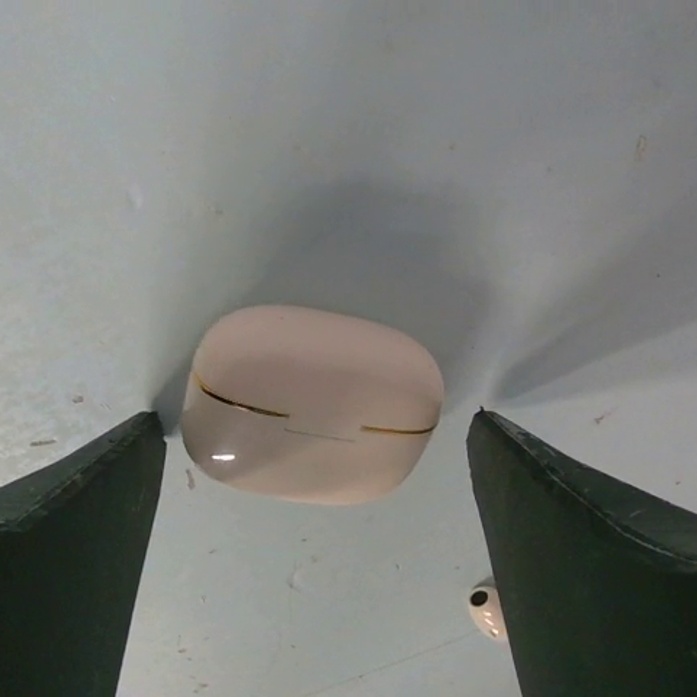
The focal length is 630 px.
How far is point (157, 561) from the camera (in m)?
0.18
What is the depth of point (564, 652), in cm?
9.2
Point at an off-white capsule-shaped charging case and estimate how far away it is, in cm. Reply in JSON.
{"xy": [314, 398], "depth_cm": 12.8}
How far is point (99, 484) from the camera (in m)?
0.10
